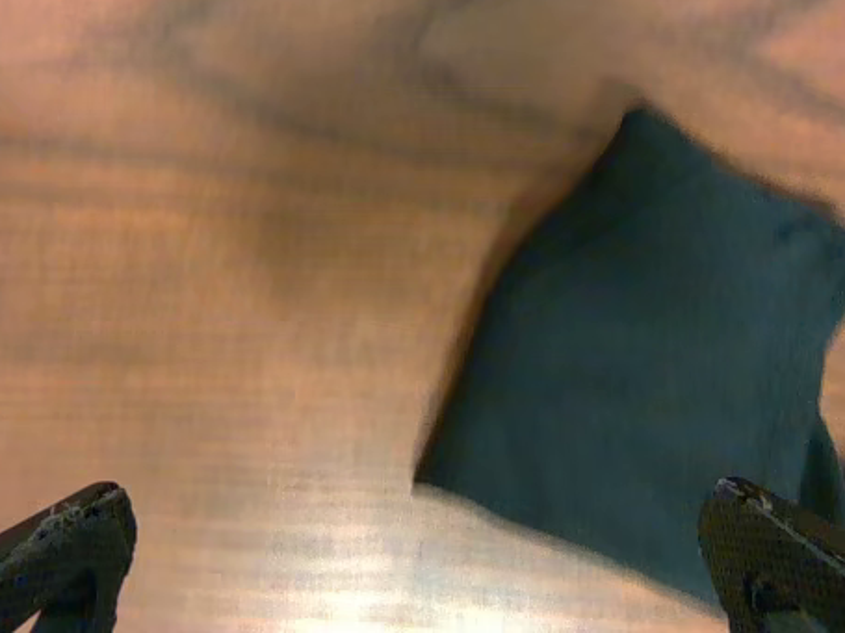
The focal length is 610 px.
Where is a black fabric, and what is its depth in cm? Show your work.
Position in the image: (634, 392)
Endpoints: (609, 555), (761, 190)
Apparent size = √((761 − 609)² + (555 − 190)²) = 395 px
Actual size ≈ 13.2 cm
Depth = focal length × actual size / apparent size = 610 × 13.2 / 395 = 20.4 cm
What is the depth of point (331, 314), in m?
0.20
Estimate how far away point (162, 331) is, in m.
0.20
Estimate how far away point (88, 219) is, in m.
0.20
